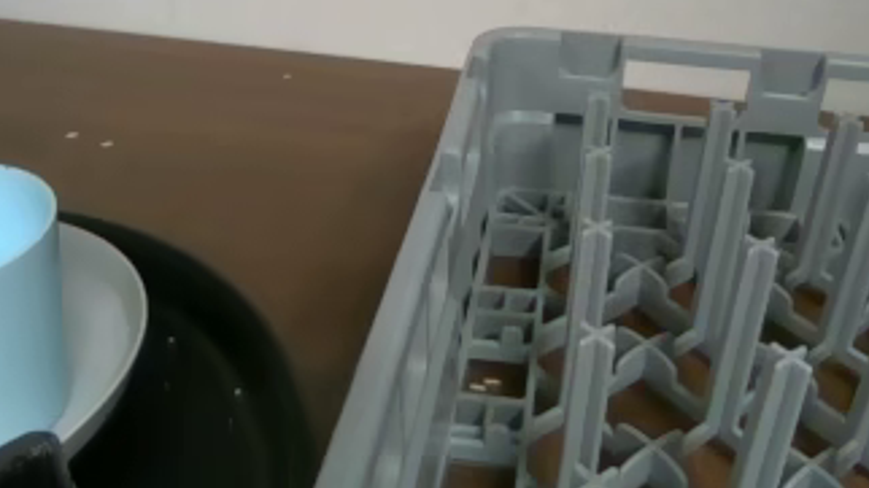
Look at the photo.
Operator: Moving sideways at a steady speed, the shallow black tray at x=190, y=470 would exit the picture quickest by heading which way, right or left?
Robot: left
Operator: For someone facing the lens head-on, which arm, right or left, could reach the shallow black tray at x=190, y=470 without crossing their body?
Robot: right
